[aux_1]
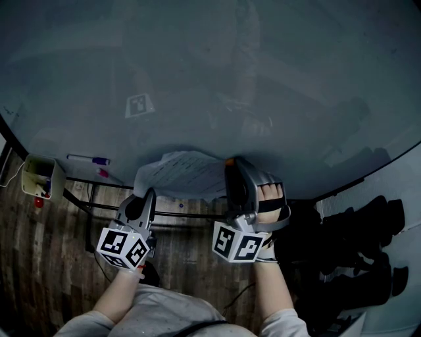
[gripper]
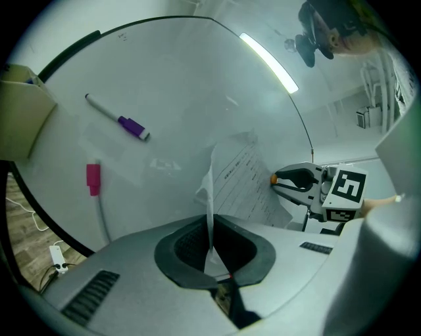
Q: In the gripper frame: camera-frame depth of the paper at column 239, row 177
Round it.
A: 0.17 metres.
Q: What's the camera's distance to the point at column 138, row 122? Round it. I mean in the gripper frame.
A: 0.11 metres.
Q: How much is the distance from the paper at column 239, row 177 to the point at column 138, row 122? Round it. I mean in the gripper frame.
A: 0.18 metres.
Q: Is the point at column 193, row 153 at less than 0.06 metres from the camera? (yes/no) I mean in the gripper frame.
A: No.
